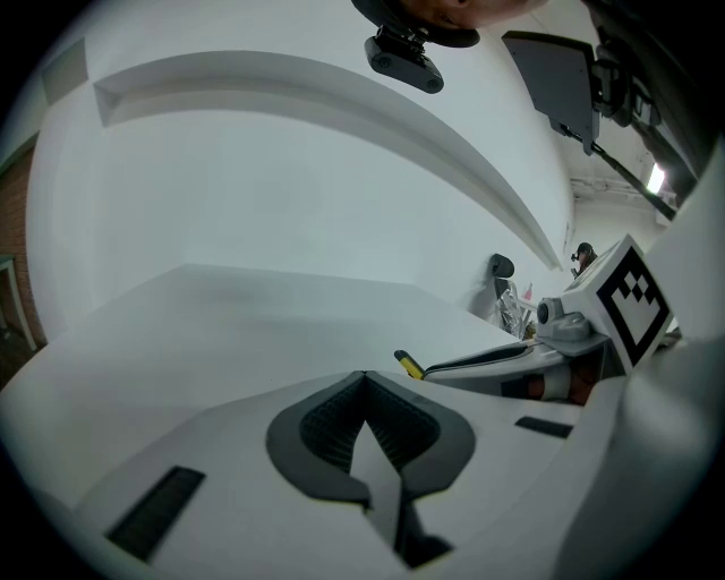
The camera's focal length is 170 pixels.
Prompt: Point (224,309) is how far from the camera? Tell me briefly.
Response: From the lens, point (224,309) is about 29.2 cm away.

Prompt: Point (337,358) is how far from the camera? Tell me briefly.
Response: From the lens, point (337,358) is about 26.5 cm away.

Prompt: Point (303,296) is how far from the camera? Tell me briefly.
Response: From the lens, point (303,296) is about 44.6 cm away.

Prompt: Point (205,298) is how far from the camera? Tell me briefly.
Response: From the lens, point (205,298) is about 30.3 cm away.

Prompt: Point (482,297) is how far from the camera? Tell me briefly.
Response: From the lens, point (482,297) is about 122.5 cm away.

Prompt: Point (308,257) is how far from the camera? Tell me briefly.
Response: From the lens, point (308,257) is about 62.8 cm away.

